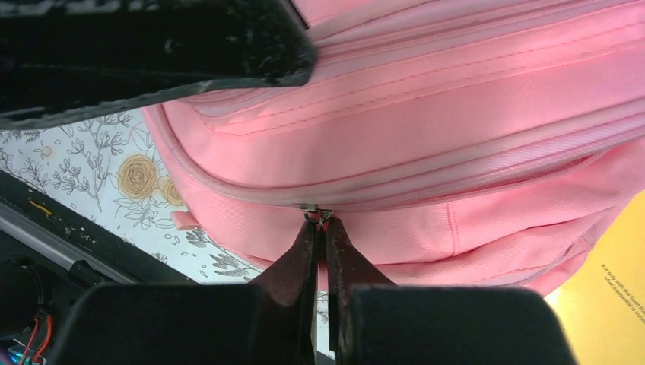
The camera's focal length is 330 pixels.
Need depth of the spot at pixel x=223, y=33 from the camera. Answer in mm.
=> About 80 mm
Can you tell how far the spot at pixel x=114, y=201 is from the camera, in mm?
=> About 288 mm
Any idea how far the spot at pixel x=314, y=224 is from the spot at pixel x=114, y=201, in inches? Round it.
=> About 9 in
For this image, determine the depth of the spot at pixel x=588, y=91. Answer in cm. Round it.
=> About 11 cm
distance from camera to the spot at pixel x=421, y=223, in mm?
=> About 144 mm
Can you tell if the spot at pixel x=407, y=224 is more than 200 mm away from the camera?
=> No
